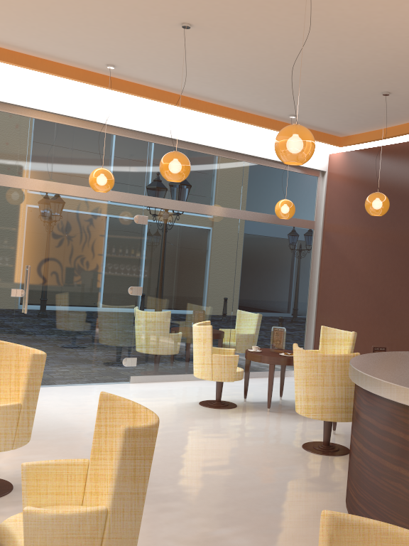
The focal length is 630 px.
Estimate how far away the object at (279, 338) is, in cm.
817.9
